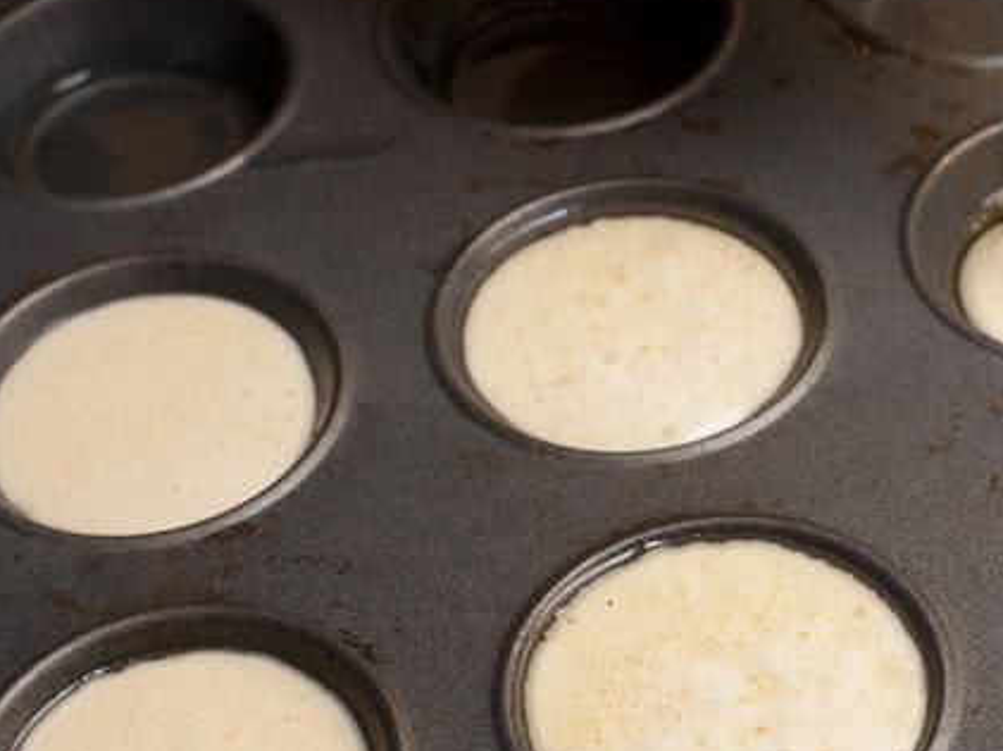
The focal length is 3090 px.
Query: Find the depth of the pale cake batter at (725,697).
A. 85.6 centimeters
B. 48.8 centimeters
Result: B
